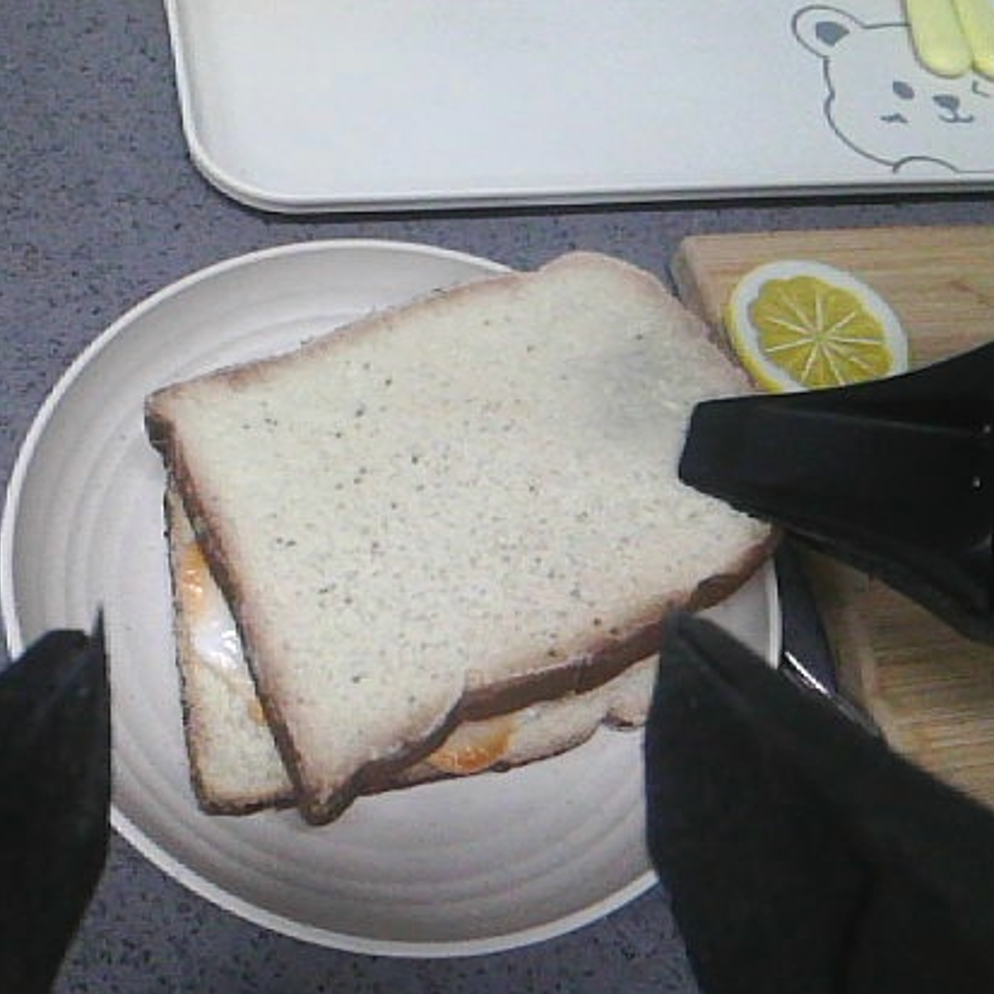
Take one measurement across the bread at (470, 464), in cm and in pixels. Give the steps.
Actual span ≈ 11.4 cm
Edge pixels: (406, 306), (563, 694)
Span in the image = √((563 − 406)² + (694 − 306)²) = 419 px
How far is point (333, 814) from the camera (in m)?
0.270
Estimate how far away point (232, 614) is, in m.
0.283
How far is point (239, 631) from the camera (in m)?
0.274
